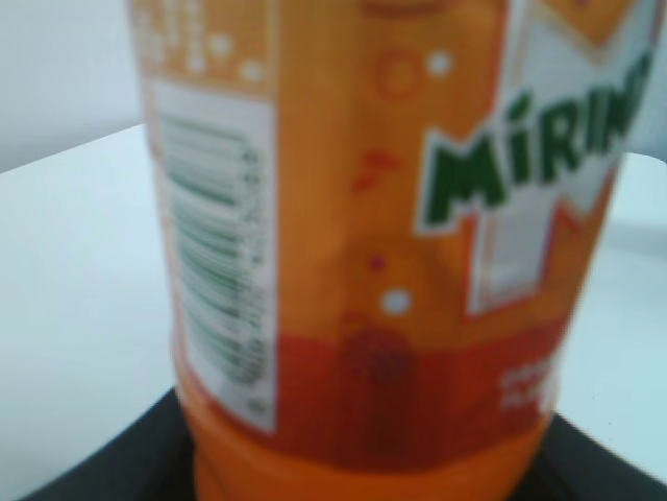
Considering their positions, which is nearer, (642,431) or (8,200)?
(642,431)

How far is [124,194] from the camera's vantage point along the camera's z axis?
370 mm

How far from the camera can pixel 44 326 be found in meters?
0.247

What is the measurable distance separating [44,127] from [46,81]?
0.042 meters

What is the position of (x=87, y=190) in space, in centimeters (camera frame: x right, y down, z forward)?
(-17.7, -3.2, 36.5)

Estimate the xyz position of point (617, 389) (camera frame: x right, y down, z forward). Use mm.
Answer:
(107, 59, 197)

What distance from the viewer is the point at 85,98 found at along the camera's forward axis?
1.682 ft

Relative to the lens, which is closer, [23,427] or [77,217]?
[23,427]

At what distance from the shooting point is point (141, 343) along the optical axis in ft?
0.807

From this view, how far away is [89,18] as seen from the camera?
0.492 m

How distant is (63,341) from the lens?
24.0 cm

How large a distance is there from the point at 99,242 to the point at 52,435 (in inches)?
5.63

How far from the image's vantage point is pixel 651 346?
0.226 meters

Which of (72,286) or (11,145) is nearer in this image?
(72,286)

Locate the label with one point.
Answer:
[396,240]

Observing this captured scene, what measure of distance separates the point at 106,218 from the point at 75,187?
0.162 feet

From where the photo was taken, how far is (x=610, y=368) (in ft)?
0.681

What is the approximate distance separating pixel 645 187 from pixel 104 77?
1.671 ft
